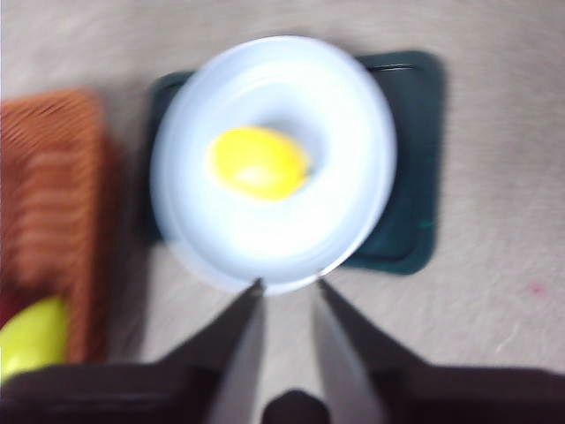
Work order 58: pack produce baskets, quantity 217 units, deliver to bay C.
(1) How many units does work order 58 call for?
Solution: 217 units
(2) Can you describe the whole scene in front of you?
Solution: You are looking down at a grayish surface with a white round dish resting on a dark green tray, and a yellow lemon-like item in the dish. An orange-brown basket at the left holds a yellow-green item and something dark red. Your dark gripper fingers are visible at the bottom, and the image is somewhat blurry.
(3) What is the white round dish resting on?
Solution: A dark green tray
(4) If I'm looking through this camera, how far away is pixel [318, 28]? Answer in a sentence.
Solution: Its depth is about 32.3 cm.
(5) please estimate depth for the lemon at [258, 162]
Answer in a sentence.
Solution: It's roughly 26.7 cm from the lens.
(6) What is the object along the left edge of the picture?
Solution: An orange-brown basket or crate
